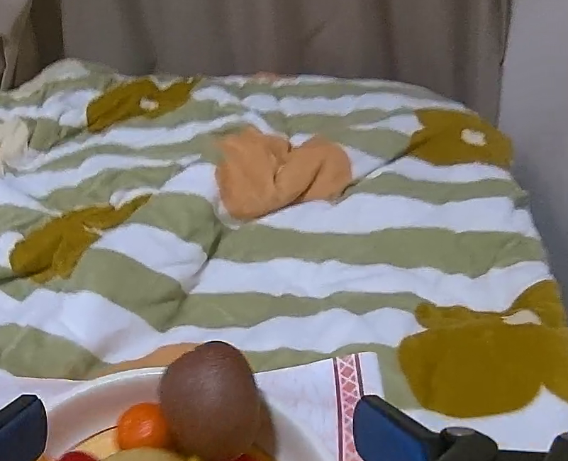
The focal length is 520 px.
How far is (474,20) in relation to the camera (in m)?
1.142

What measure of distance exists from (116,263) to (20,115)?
606 millimetres

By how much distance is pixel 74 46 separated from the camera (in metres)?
1.234

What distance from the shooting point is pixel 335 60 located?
4.265 ft

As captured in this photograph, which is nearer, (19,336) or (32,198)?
(19,336)

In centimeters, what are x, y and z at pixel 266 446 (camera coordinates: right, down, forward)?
(-0.7, 11.9, 27.7)

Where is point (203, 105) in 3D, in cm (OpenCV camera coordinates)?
(-15.5, -25.0, 102.9)

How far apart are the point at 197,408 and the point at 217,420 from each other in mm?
12

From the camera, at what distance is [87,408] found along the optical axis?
28.1 centimetres

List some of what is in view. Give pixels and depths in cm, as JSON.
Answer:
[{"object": "bowl", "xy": [320, 458], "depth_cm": 25.4}, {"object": "floral striped duvet", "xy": [189, 238], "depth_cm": 70.0}]

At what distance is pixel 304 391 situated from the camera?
0.333 m

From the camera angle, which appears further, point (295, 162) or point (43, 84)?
point (43, 84)

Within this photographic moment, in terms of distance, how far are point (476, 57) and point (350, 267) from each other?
0.772 meters

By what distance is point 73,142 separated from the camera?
967 millimetres

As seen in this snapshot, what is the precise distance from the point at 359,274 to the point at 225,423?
44.8 cm

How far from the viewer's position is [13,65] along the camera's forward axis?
117.0 cm

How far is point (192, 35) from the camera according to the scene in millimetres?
1266

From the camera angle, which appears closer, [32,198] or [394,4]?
[32,198]
